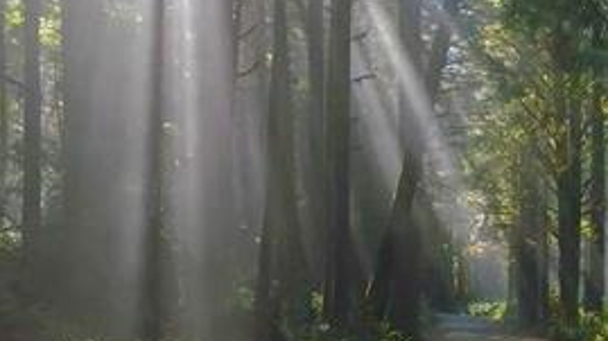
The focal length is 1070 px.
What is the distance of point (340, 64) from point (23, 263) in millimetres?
6656

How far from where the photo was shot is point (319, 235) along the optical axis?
29939 mm

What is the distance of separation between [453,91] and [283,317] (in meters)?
16.9

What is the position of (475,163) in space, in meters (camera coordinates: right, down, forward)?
(6.13, -0.25, 37.90)

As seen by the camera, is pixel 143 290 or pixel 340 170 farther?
pixel 340 170

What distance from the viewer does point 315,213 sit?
1143 inches

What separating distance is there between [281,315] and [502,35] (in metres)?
16.1

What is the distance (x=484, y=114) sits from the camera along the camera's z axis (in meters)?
34.5

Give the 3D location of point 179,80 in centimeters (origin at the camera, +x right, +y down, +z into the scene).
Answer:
(-246, -180, 2200)

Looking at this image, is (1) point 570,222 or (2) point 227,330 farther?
(1) point 570,222

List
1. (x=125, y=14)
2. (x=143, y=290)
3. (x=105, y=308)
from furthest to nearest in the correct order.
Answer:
1. (x=125, y=14)
2. (x=105, y=308)
3. (x=143, y=290)

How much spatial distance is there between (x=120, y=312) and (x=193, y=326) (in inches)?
127

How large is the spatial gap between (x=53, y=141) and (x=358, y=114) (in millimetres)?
10004

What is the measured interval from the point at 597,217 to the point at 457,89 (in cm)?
561

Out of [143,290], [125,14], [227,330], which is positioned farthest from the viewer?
[125,14]

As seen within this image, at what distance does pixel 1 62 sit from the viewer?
26791mm

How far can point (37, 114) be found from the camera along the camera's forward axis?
799 inches

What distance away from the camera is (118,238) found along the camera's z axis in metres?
19.9

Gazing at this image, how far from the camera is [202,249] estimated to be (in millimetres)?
16385

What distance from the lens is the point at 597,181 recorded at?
29.4 m

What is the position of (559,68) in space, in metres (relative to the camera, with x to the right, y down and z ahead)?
(6.23, -2.50, 25.81)

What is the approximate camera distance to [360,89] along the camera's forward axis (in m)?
36.2

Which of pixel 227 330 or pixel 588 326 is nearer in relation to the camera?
pixel 227 330
